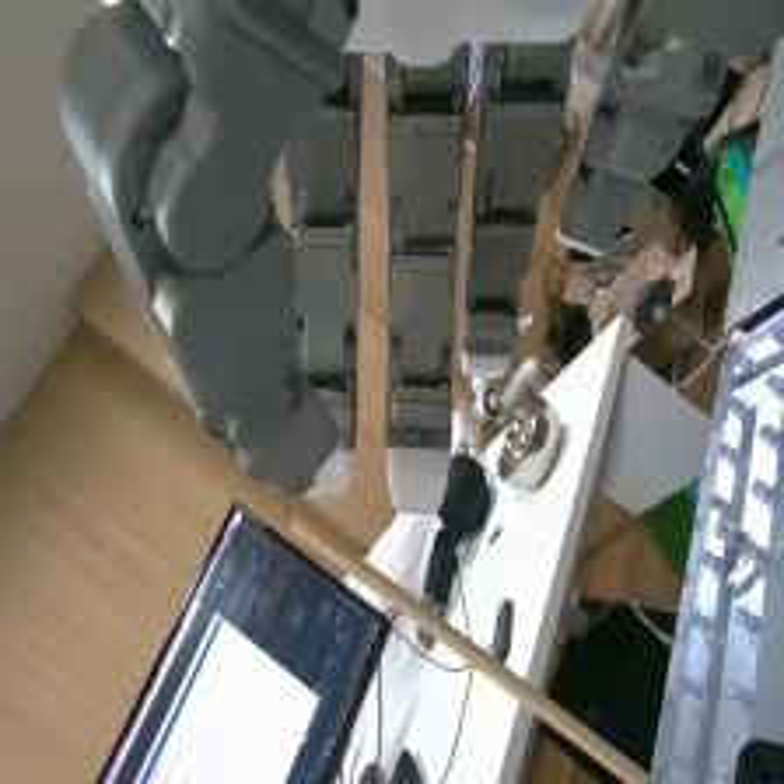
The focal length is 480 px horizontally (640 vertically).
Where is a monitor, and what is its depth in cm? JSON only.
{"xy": [267, 666], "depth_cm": 79.5}
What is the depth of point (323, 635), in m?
0.81
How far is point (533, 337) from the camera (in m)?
3.18
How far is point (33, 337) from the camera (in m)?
2.31
